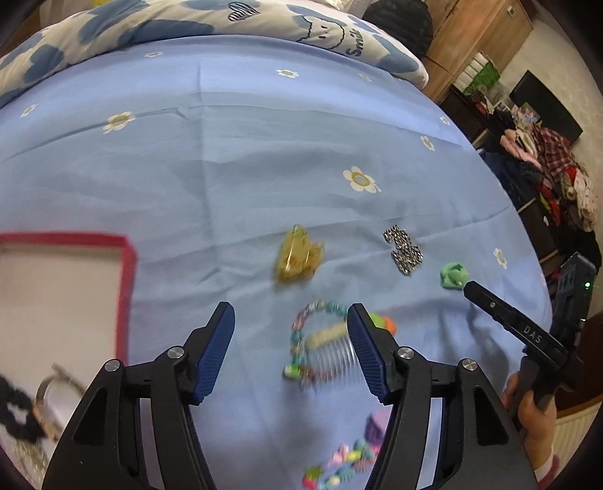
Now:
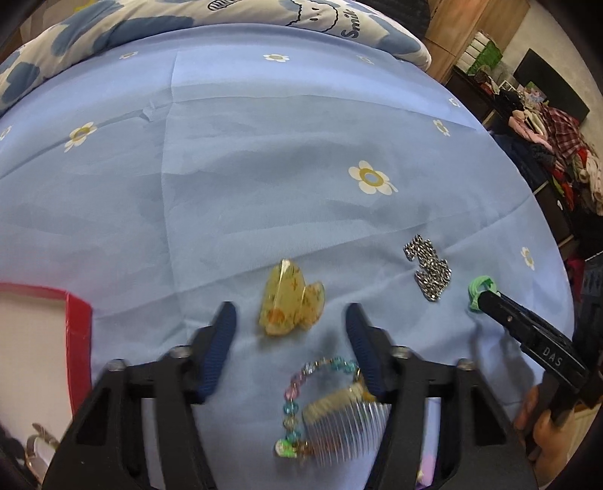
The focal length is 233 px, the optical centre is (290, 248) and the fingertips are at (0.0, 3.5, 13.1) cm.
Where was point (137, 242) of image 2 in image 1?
[182, 208]
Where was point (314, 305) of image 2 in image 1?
[316, 257]
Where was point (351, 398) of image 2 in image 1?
[343, 332]
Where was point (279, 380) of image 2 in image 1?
[288, 315]
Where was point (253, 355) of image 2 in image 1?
[268, 295]
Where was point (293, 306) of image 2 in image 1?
[302, 256]
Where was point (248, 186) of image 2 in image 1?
[269, 176]
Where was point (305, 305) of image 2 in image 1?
[310, 257]
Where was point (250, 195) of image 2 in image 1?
[270, 183]
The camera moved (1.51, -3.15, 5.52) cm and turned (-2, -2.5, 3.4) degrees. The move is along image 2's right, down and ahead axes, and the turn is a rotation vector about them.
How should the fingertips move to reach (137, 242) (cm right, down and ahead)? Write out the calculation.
In image 1: (182, 208)
Lens distortion: too large to triangulate
Depth by eye ~ 13.2 cm
Right of the camera ~ -10.3 cm
Down from the camera ~ -0.4 cm
From the fingertips = (right, down, depth) - fingertips = (-10.3, -0.4, 13.2) - (0.0, 3.5, 13.1) = (-10.3, -3.9, 0.1) cm
If I closed now, would that point be between the fingertips? no
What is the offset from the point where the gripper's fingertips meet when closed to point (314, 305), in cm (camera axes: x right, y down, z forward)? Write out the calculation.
In image 1: (316, 257)
Lens distortion: small
Without the rotation = (316, 257) rotated by (2, 2.5, -3.4) degrees = (327, 247)
Shift in y = 247 - 305 = -58 px
Pixels from centre = 247 - 248 = -1 px
Depth = (focal length * move down - pixels from centre * move ahead) / shift = (233 * (-3.15) - (-1) * 5.52) / (-58) = (-733.95 - (-5.52)) / (-58) = -728.43 / (-58) = 12.6 cm
Right of the camera = (x - centre x) * depth / focal length = (314 - 290) * 12.6 / 233 = 1.3 cm
Down from the camera = (y - centre y) * depth / focal length = (305 - 248) * 12.6 / 233 = 3.1 cm
From the fingertips = (right, down, depth) - fingertips = (1.3, 3.1, 12.6) - (0.0, 3.5, 13.1) = (1.3, -0.4, -0.5) cm
If I closed now, would that point be between the fingertips? yes
